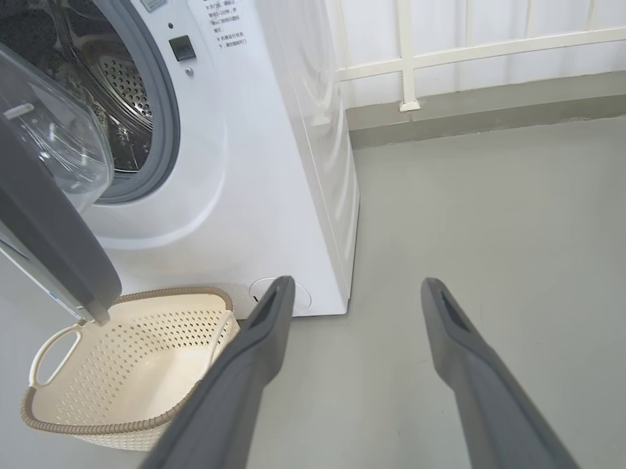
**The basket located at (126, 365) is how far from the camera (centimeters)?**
Maybe 58.8 cm.

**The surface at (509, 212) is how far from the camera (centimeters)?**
Maybe 64.6 cm.

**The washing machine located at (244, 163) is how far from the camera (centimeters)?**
Maybe 38.5 cm.

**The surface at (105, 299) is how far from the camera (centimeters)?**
Maybe 26.7 cm.

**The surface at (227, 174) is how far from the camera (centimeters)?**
Maybe 40.1 cm.

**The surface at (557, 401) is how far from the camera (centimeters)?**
Maybe 35.7 cm.

